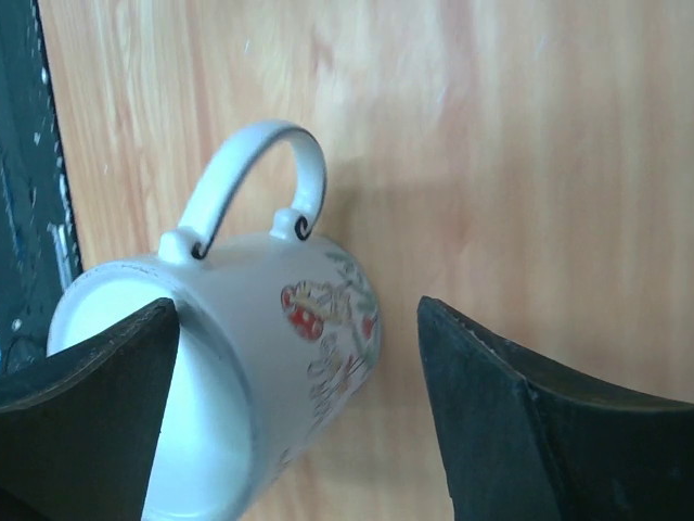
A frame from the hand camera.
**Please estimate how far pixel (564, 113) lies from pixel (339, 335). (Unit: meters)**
They're about 0.124 meters apart.

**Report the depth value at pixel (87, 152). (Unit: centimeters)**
It's about 29.3 centimeters away.

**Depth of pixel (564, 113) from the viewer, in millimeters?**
It's about 190 millimeters away.

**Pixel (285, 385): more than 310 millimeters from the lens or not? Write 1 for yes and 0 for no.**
0

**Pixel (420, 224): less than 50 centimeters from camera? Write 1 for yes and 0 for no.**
1

